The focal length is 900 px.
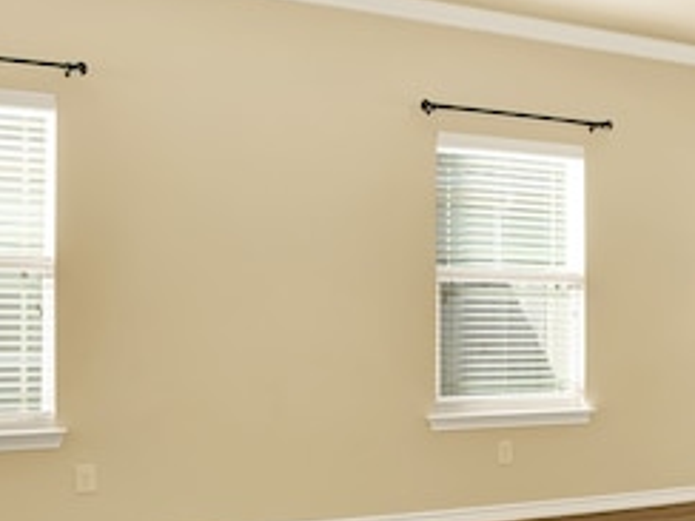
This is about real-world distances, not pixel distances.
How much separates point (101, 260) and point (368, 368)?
1359 mm

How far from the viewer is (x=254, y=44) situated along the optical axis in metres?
4.90

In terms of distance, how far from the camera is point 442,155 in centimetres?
515

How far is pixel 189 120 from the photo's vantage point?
478 cm

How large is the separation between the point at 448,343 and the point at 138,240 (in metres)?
1.65

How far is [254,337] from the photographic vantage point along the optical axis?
4.74 metres

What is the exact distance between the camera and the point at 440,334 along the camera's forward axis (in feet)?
16.5

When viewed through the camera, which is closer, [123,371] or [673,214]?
[123,371]

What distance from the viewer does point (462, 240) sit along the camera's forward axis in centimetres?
512

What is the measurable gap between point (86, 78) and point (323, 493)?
227 centimetres

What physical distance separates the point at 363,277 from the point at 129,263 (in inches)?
43.7

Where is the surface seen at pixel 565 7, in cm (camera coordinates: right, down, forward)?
(121, -138, 501)

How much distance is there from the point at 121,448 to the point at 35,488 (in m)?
0.39

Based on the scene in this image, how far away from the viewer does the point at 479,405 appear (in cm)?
504

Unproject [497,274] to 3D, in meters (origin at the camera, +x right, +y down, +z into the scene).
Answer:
(0.85, 0.08, 5.11)

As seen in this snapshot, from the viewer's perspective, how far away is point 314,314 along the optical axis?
4.82 metres

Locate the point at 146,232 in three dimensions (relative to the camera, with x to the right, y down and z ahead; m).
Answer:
(-0.90, -0.11, 4.67)

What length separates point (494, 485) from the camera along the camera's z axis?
4961 millimetres

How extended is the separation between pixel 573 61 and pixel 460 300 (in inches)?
62.3
